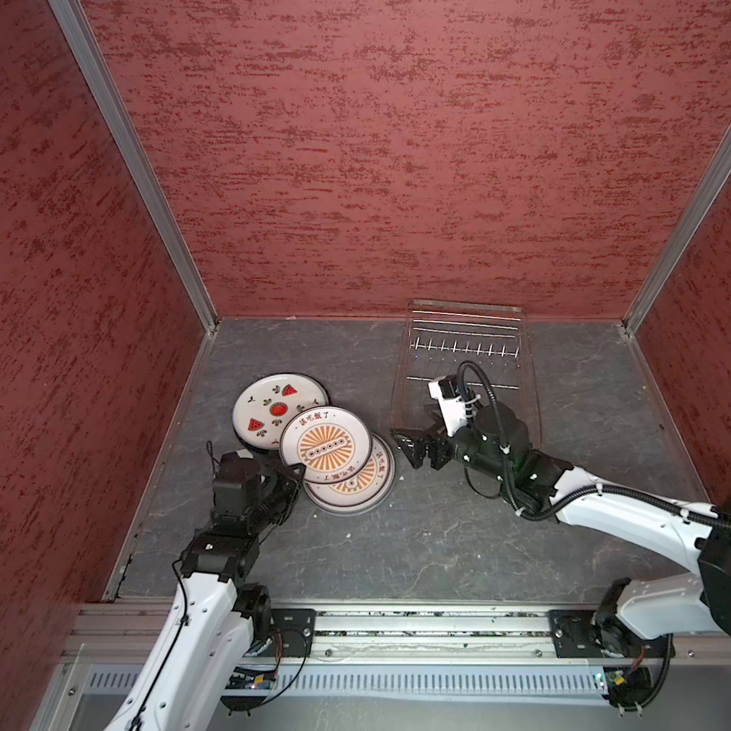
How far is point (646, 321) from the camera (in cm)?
124.1
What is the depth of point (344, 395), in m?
1.093
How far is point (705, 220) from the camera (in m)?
1.008
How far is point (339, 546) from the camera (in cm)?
85.0
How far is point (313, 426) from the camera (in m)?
0.904
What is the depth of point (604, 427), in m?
1.038
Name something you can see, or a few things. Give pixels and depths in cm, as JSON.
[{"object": "aluminium base rail", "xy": [342, 635], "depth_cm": 76.5}]
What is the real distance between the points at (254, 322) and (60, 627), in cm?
76.7
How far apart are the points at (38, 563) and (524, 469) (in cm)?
75.6
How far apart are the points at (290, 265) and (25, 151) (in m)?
0.553
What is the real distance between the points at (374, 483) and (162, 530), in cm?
42.5
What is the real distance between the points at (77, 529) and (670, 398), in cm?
131.1
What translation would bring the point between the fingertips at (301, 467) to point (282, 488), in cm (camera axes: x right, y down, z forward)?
-0.8, 1.0, -10.2
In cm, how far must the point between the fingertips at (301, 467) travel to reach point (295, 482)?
11.4
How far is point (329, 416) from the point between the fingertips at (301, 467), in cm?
12.7
